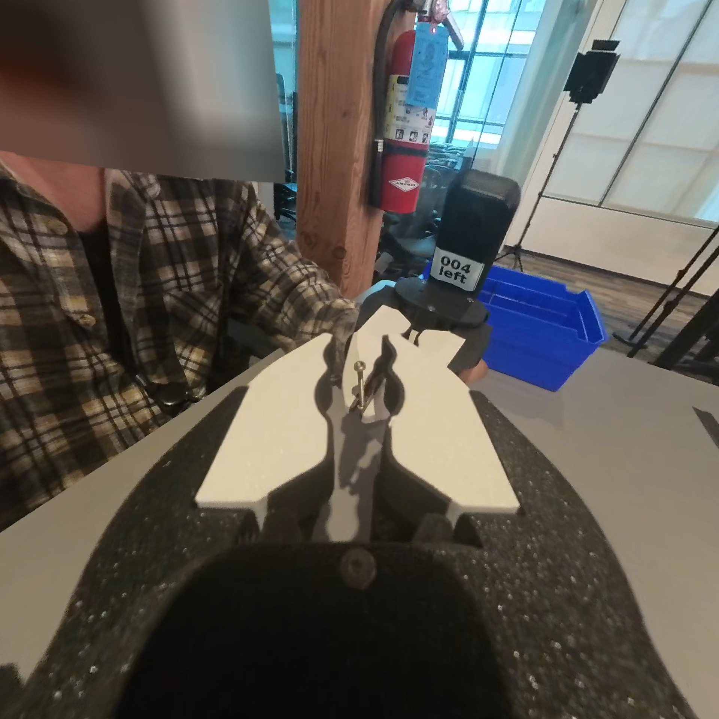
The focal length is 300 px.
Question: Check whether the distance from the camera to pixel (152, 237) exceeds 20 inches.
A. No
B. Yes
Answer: A

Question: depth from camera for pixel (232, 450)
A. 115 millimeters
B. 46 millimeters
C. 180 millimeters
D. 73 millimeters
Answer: D

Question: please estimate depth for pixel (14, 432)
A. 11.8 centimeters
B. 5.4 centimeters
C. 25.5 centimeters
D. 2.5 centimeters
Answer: C

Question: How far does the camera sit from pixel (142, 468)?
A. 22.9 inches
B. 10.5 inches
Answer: B

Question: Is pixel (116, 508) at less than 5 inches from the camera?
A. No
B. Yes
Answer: A

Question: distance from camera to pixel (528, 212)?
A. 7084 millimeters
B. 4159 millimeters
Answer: B

